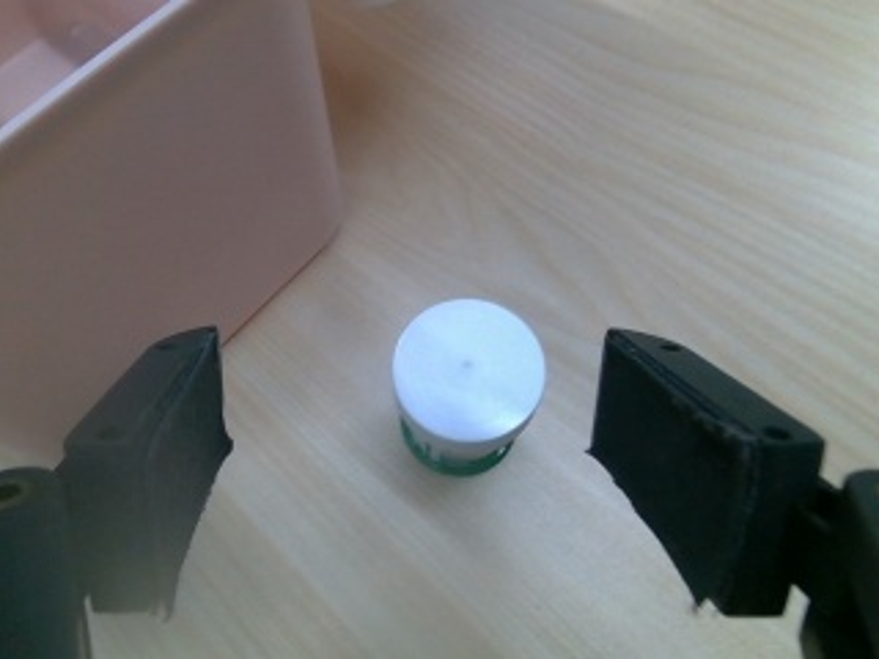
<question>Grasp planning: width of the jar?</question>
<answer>Around 3.8 centimeters</answer>
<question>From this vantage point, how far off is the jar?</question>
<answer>Around 15.6 centimeters</answer>
